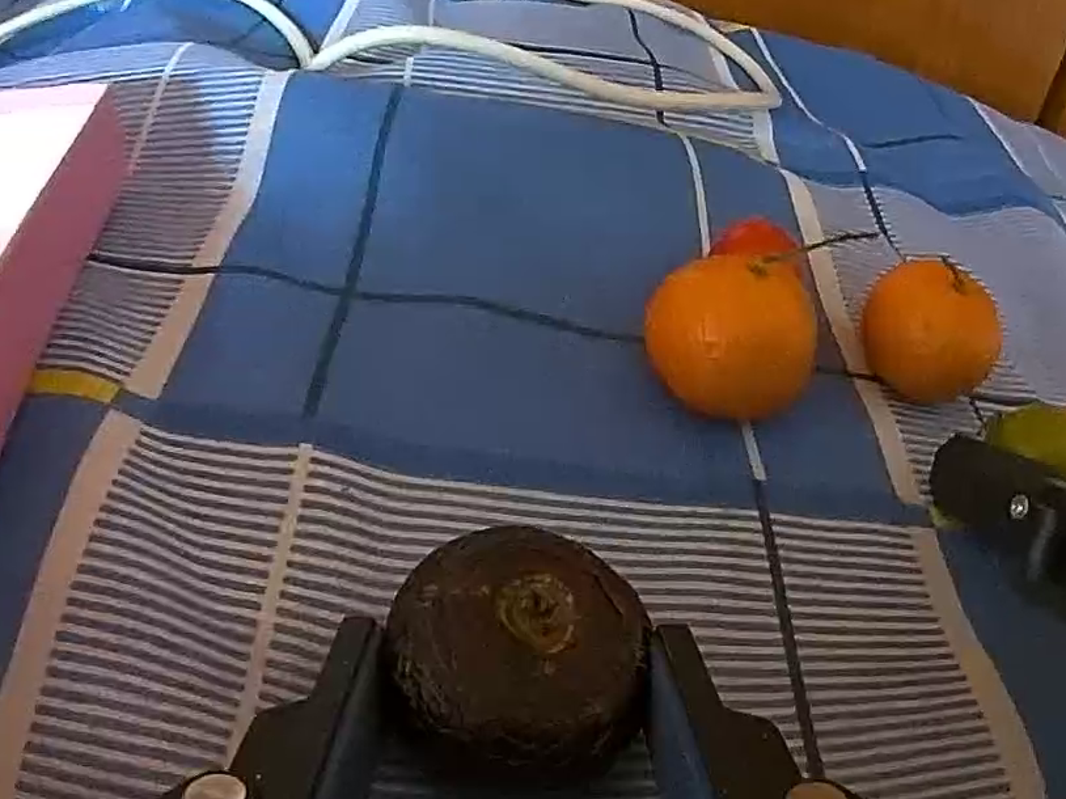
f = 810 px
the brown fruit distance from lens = 11 centimetres.
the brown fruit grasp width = 4 centimetres.
